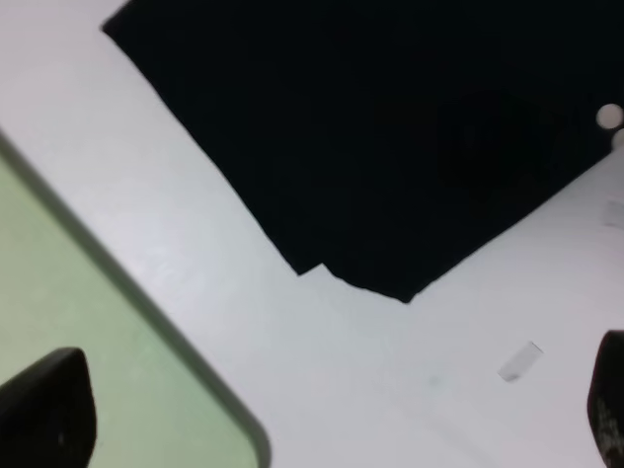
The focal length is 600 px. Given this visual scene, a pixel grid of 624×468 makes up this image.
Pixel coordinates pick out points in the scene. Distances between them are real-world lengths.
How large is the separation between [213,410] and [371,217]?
0.536 feet

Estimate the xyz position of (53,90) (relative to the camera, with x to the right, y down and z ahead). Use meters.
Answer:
(-0.167, -0.093, 0.391)

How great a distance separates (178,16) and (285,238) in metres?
0.153

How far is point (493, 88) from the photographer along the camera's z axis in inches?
14.08

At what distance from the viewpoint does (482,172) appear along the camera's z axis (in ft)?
1.193

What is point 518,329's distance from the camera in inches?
14.96

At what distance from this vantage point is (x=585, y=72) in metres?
0.350

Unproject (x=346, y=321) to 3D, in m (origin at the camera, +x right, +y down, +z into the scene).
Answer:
(0.022, 0.057, 0.389)

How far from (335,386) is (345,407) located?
0.050 ft

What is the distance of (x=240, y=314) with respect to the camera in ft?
1.296

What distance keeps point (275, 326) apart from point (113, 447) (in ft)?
0.452

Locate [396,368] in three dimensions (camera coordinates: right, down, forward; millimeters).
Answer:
(54, 87, 389)

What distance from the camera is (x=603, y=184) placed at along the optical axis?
0.366 m

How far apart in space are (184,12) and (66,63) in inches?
3.32

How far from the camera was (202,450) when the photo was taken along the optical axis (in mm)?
400

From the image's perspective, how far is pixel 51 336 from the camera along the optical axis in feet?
1.315

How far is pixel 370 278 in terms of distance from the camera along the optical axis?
15.04 inches

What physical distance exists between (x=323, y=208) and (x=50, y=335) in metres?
0.199
